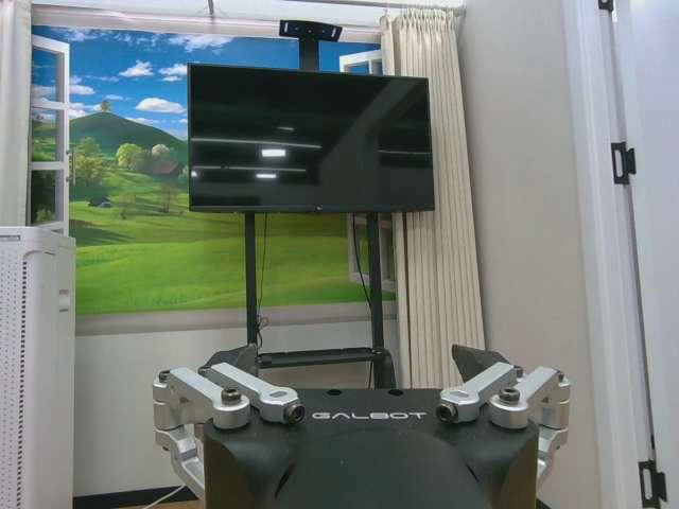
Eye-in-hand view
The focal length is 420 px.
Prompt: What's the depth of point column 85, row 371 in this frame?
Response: 1.650 m

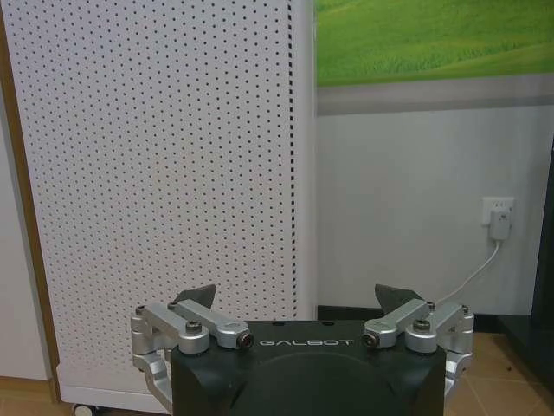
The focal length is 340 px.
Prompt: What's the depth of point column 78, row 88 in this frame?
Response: 0.598 m

